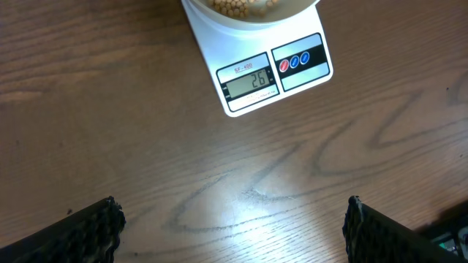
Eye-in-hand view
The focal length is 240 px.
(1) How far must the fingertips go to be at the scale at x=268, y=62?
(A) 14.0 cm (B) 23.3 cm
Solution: B
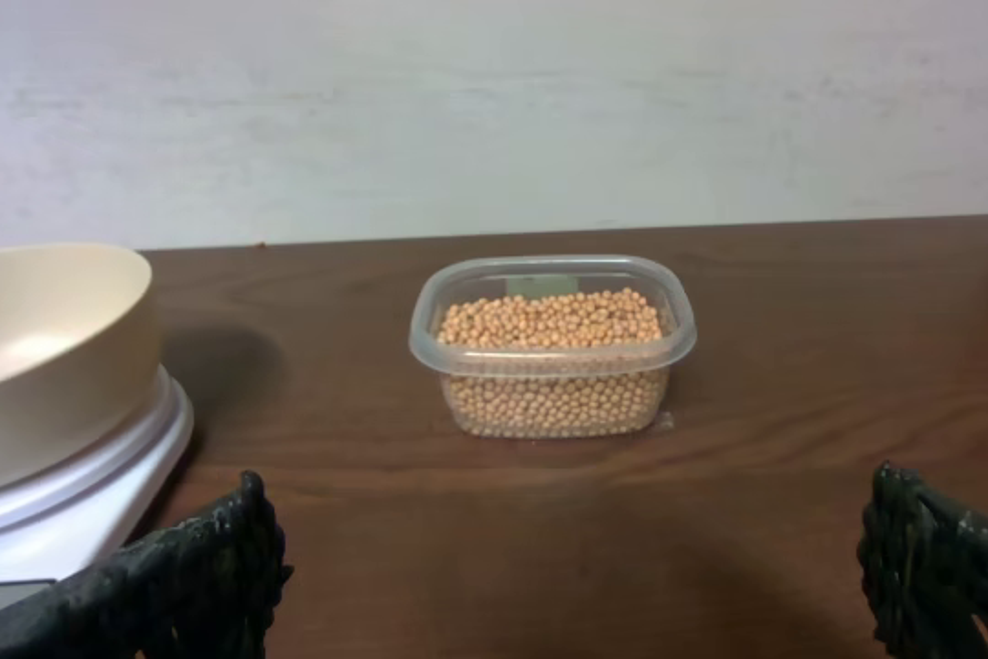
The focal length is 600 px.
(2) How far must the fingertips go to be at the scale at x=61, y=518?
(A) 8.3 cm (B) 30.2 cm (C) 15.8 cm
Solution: B
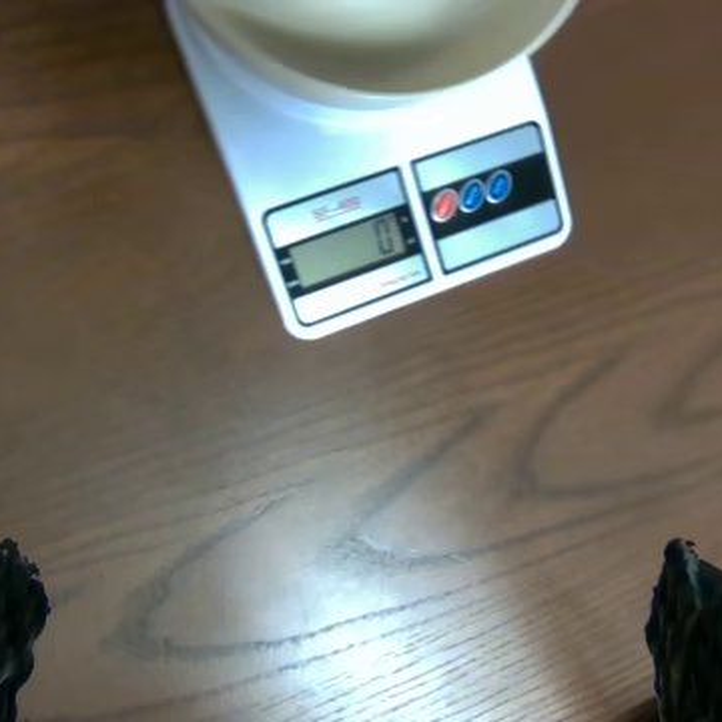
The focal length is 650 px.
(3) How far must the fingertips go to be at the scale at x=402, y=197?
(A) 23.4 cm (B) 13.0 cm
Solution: A
